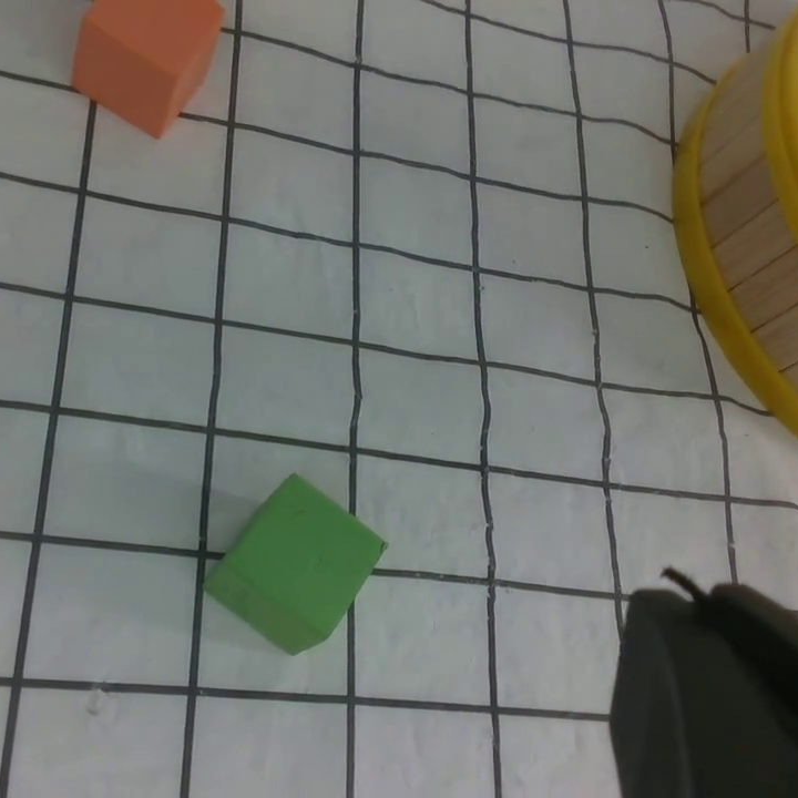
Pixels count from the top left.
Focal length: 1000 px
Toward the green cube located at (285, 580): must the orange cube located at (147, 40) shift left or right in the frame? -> right
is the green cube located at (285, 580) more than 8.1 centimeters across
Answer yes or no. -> no
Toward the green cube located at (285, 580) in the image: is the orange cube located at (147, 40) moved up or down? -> down
